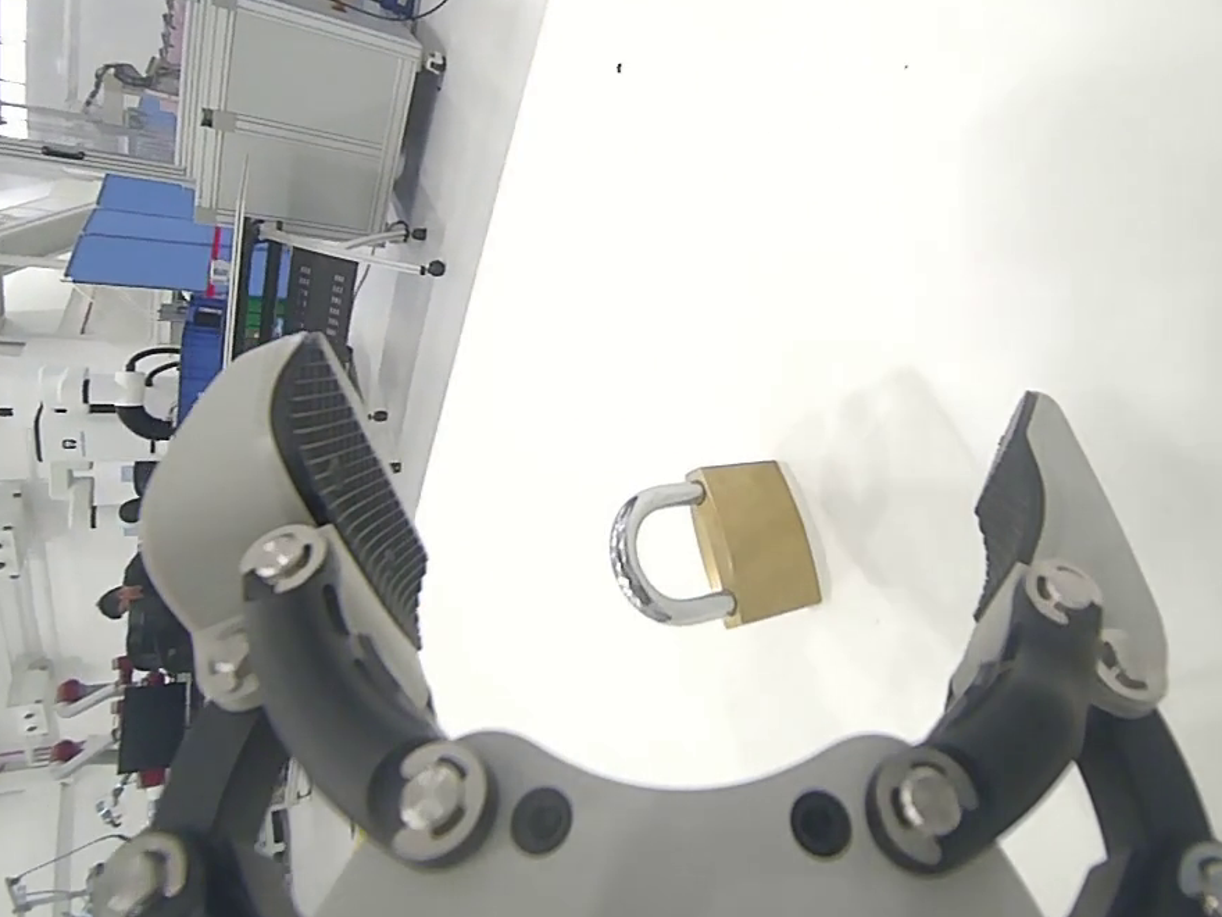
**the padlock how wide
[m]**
0.042

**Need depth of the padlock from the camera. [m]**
0.190

